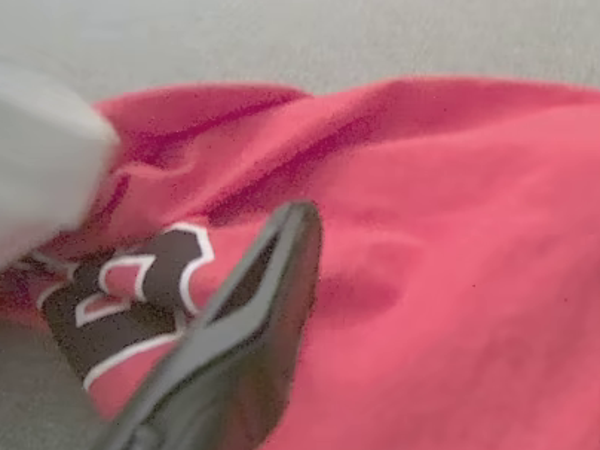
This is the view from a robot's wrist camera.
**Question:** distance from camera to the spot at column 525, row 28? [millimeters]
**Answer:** 328

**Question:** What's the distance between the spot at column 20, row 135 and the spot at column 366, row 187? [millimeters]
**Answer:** 92

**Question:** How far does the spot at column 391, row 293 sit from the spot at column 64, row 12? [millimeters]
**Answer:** 328

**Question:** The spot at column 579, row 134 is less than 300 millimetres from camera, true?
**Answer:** yes

